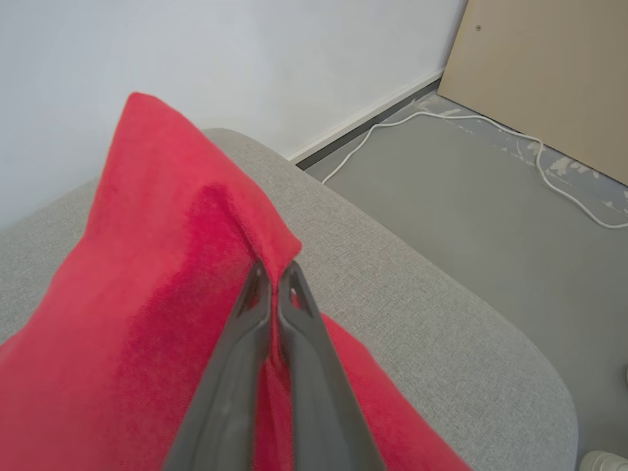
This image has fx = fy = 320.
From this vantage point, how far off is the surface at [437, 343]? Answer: ~24.2 centimetres
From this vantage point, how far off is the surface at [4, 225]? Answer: ~41.3 centimetres
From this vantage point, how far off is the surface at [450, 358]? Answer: ~23.6 centimetres
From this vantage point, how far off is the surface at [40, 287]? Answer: ~24.8 centimetres
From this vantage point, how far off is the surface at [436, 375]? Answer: ~22.8 centimetres
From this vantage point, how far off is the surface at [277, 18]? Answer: ~53.5 centimetres
